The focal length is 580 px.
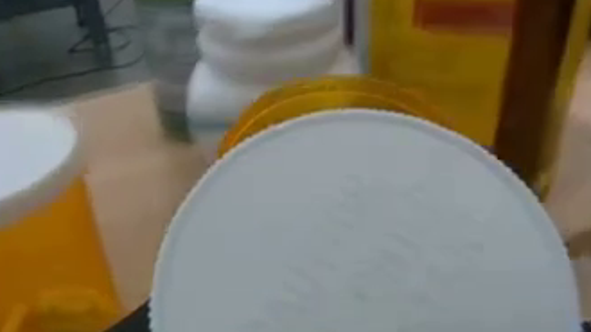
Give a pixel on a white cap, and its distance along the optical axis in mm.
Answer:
(363, 305), 59 mm

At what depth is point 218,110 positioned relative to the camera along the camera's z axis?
0.156 m

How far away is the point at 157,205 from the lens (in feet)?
0.716

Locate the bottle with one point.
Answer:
(300, 101)

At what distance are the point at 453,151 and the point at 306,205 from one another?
0.70 inches

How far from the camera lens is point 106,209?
218mm

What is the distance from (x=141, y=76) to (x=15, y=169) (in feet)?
7.932

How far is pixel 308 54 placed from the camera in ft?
0.486

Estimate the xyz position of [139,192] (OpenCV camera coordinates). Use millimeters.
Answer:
(-61, 11, 226)

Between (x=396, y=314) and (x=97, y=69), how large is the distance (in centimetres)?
263.7

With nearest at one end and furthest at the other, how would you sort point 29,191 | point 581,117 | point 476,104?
1. point 29,191
2. point 476,104
3. point 581,117

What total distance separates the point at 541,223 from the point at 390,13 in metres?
0.114

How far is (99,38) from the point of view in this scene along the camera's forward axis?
266.2cm

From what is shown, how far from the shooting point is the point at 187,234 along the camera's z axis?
0.208 ft

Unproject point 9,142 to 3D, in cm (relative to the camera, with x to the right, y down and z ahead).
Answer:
(-6.5, -0.5, 13.0)

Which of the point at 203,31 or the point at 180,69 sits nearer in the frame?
the point at 203,31

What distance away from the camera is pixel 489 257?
61 mm

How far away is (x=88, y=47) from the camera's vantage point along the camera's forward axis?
8.863ft

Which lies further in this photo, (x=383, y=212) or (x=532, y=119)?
(x=532, y=119)
